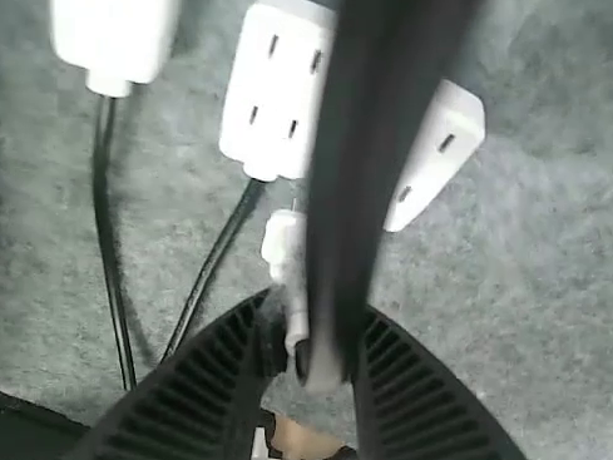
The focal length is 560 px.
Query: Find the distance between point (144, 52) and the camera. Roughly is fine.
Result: 16 cm.
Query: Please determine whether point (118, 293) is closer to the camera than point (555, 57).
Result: No.
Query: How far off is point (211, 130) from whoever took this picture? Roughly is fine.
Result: 19 cm.
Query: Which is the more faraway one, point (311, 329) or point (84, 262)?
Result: Point (84, 262).
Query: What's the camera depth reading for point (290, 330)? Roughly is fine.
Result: 12 cm.
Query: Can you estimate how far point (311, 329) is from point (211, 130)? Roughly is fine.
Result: 10 cm.
